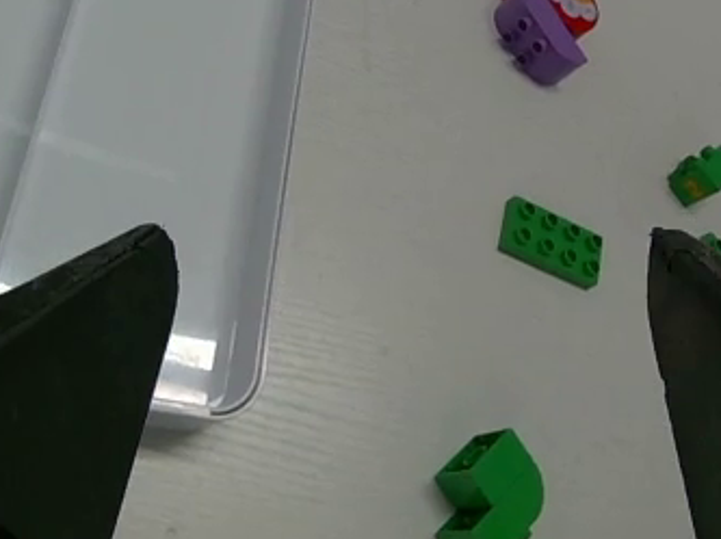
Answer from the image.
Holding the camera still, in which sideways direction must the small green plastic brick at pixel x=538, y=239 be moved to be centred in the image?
left
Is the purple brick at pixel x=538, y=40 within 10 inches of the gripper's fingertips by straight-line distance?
no
